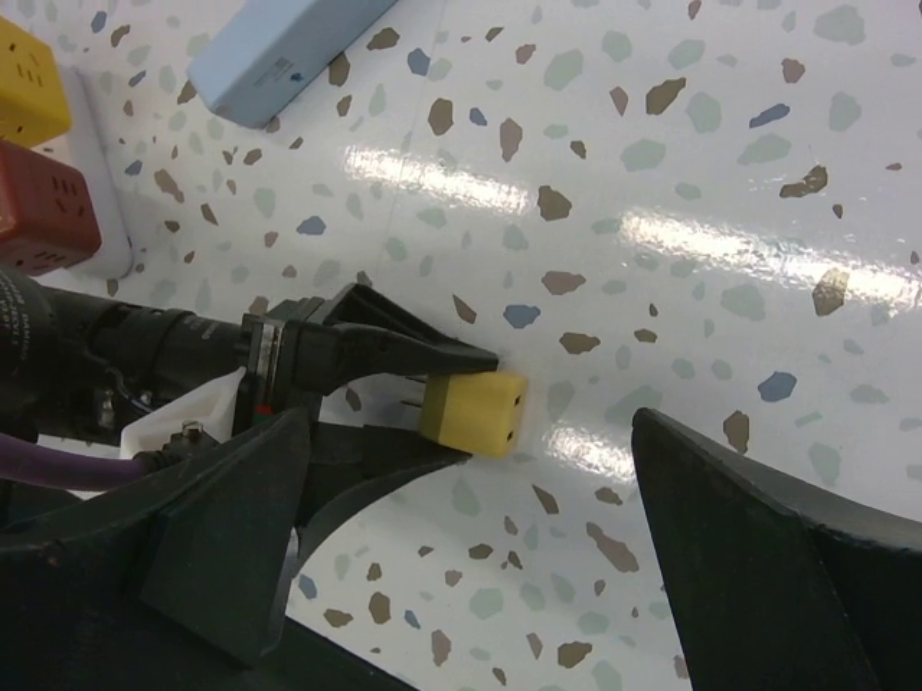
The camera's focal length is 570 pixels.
If the two objects switched spots, which would shift right in the camera's view, the red block at <43, 209> or the light blue block at <281, 59>? Return JSON.
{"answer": "the red block"}

If every pixel's y is replaced by the image height minus y, which side of the light blue block at <281, 59> does the white strip at <108, 216> land on, right or left? Return JSON.
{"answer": "left"}

If the arm reached for the image centre instead of the red block at <43, 209>, which way would it need to shift to reach the red block at <43, 209>, left or right? Return JSON.
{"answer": "left"}

Going by the picture, should the yellow block at <29, 74> be shifted right or left to make it less off-centre? Return JSON.
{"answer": "right"}

Which side of centre, right or left, is the only one the yellow block at <29, 74> is absent from? Return JSON.
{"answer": "right"}

